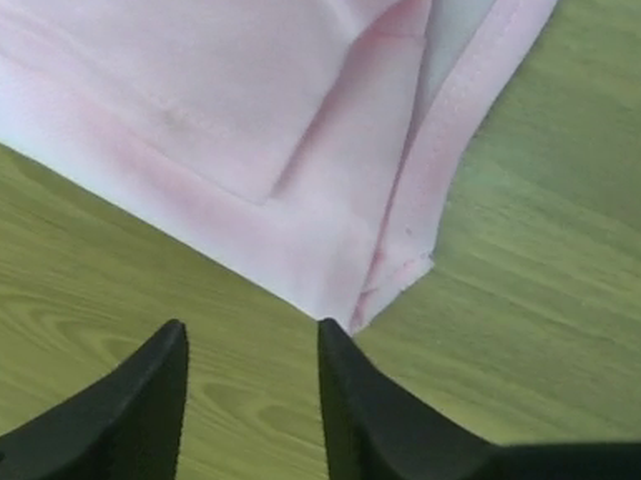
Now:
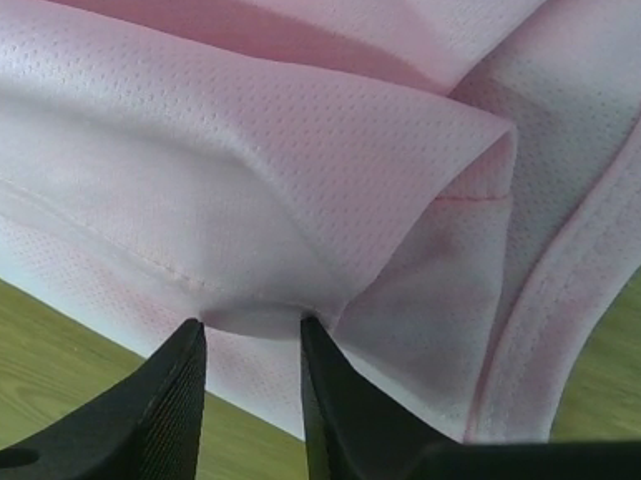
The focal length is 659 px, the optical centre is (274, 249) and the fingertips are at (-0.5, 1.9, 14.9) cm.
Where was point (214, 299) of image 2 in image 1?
[194, 131]
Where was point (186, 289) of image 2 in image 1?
[171, 120]
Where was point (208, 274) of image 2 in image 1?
[195, 105]
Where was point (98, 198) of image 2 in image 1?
[116, 29]
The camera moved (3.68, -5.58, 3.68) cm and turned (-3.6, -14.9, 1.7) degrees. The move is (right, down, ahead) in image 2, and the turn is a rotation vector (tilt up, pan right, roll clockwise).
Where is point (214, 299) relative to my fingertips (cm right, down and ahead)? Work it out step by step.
Match in image 1: (194, 131)
Lens distortion: small
Corrected for the turn = (194, 131) rotated by (3.6, 14.9, -1.7) degrees = (362, 87)
Shift in y = 87 - 299 = -212 px
Pixels from centre = 87 - 249 = -162 px
Depth = (focal length * move down - pixels from centre * move ahead) / shift = (659 * (-5.58) - (-162) * 3.68) / (-212) = (-3677.22 - (-596.16)) / (-212) = -3081.06 / (-212) = 14.5 cm
Right of the camera = (x - centre x) * depth / focal length = (214 - 274) * 14.5 / 659 = -1.3 cm
Down from the camera = (y - centre y) * depth / focal length = (299 - 249) * 14.5 / 659 = 1.1 cm
From the fingertips = (right, down, depth) - fingertips = (-1.3, 1.1, 14.5) - (-0.5, 1.9, 14.9) = (-0.8, -0.8, -0.4) cm
Would closing now pinch that exact spot? yes
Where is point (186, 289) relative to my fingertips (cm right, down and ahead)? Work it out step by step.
Match in image 1: (171, 120)
Lens distortion: small
Corrected for the turn = (171, 120) rotated by (3.6, 14.9, -1.7) degrees = (339, 78)
Shift in y = 78 - 289 = -211 px
Pixels from centre = 78 - 249 = -171 px
Depth = (focal length * move down - pixels from centre * move ahead) / shift = (659 * (-5.58) - (-171) * 3.68) / (-211) = (-3677.22 - (-629.28)) / (-211) = -3047.94 / (-211) = 14.4 cm
Right of the camera = (x - centre x) * depth / focal length = (186 - 274) * 14.4 / 659 = -1.9 cm
Down from the camera = (y - centre y) * depth / focal length = (289 - 249) * 14.4 / 659 = 0.9 cm
From the fingertips = (right, down, depth) - fingertips = (-1.9, 0.9, 14.4) - (-0.5, 1.9, 14.9) = (-1.4, -1.0, -0.5) cm
Would closing now pinch that exact spot? maybe
